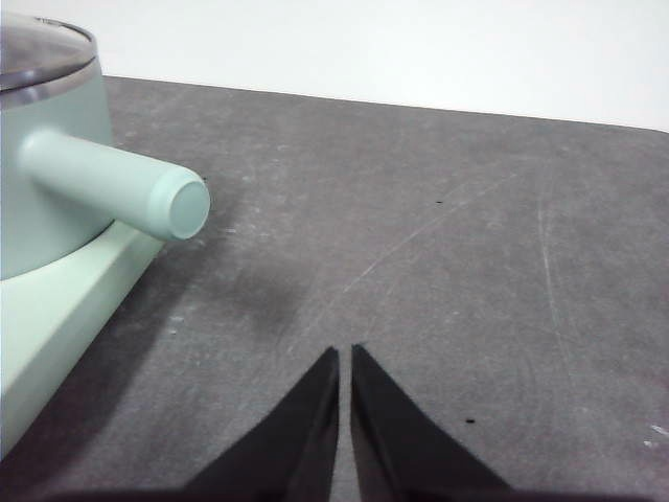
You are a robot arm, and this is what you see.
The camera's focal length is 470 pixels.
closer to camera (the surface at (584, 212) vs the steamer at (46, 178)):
steamer at (46, 178)
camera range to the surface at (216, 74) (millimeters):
680
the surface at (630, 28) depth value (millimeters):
598
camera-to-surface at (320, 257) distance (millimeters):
358
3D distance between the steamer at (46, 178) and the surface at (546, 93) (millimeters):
631
